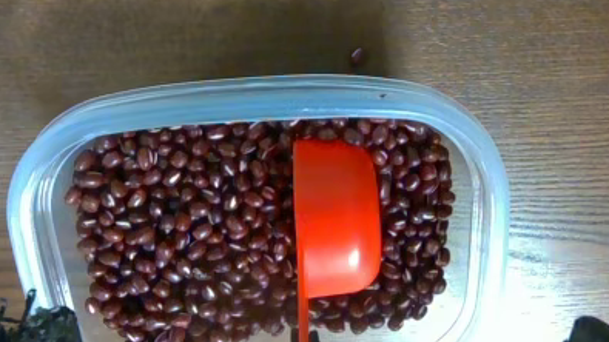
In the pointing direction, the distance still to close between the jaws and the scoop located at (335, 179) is 8 cm.
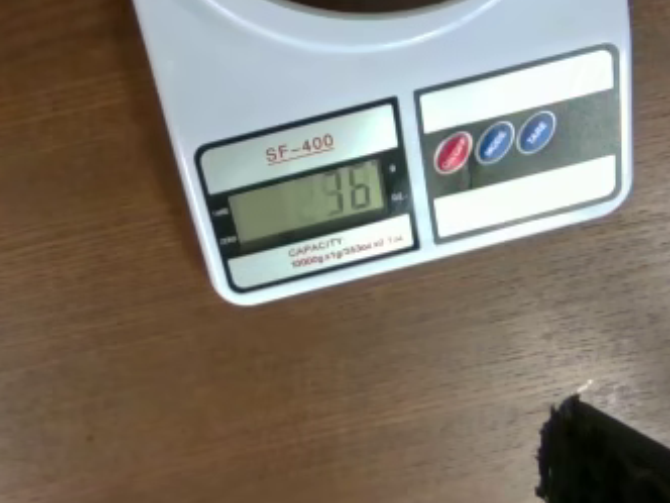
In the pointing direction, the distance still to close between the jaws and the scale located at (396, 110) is 13 cm.
